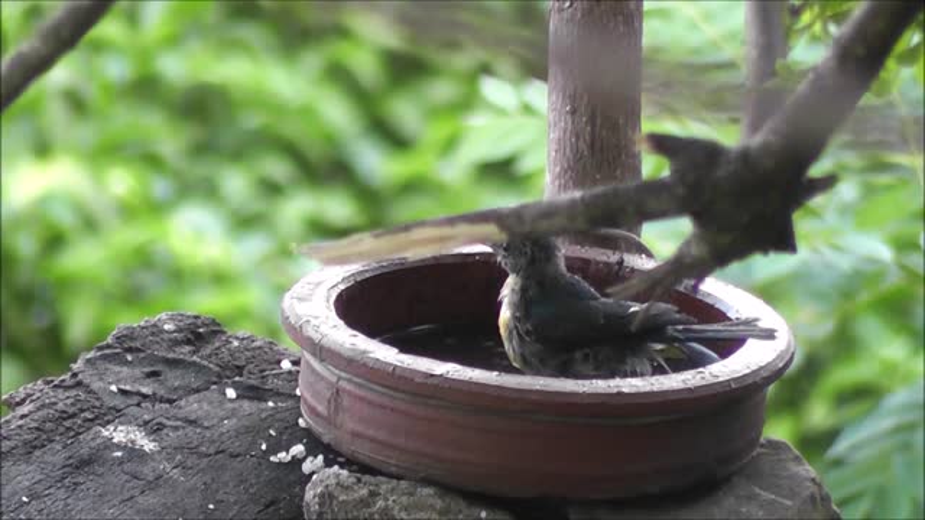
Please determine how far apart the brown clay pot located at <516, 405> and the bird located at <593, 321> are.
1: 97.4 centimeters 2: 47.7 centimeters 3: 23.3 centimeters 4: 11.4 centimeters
4
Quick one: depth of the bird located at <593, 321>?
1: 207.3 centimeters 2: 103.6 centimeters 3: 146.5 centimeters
2
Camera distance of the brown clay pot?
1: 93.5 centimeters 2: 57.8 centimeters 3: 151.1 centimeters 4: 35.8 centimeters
1
